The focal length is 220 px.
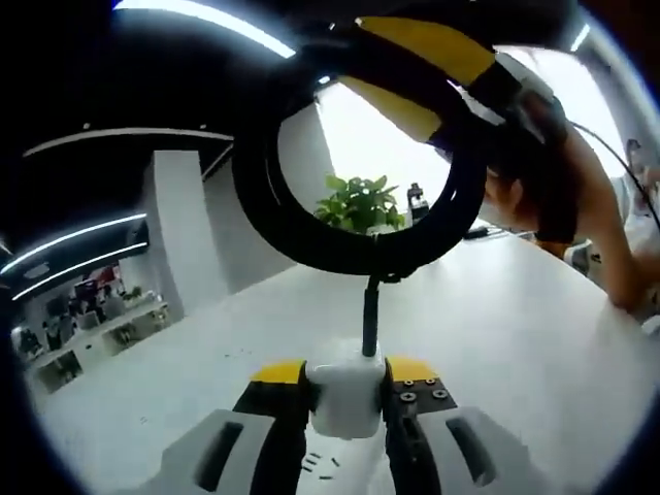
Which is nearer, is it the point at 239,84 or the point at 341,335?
the point at 341,335

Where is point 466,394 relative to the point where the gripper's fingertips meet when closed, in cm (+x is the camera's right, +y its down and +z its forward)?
(11.6, 7.0, 1.9)

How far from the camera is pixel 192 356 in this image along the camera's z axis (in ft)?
1.17

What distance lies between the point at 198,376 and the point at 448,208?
0.41 meters

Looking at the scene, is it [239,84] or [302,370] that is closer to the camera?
[302,370]

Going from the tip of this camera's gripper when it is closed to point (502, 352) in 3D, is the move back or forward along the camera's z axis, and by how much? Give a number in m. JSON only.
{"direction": "forward", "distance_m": 0.046}

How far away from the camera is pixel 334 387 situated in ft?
0.28

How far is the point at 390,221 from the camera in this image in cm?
85.7

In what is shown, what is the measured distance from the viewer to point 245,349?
0.36 m

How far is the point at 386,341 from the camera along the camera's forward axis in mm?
281

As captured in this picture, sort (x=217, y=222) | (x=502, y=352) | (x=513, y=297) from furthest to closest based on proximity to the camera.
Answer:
1. (x=217, y=222)
2. (x=513, y=297)
3. (x=502, y=352)

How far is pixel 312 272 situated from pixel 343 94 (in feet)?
7.37

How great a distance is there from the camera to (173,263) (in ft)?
7.39

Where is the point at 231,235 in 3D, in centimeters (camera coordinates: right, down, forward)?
(-180.4, -39.5, 330.5)

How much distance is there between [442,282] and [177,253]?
3.04 meters

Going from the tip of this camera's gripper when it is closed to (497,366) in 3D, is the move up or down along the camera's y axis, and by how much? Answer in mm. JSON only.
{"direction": "down", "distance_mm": 56}

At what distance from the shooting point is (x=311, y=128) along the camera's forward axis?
2296mm

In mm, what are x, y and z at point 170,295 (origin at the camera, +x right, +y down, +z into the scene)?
(-2389, 509, 2371)

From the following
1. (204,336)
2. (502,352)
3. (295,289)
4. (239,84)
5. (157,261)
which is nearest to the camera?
(502,352)

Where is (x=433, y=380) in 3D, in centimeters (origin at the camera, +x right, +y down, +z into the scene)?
(4.1, 5.3, 7.9)

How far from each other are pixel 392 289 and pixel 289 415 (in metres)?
0.44

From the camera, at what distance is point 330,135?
2.23 m

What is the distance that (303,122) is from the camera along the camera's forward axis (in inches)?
91.09

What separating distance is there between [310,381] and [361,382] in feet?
0.08

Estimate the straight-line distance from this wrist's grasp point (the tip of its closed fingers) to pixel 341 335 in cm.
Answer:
21.9

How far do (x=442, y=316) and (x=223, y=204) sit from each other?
3763 millimetres

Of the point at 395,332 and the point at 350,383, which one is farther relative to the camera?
the point at 395,332
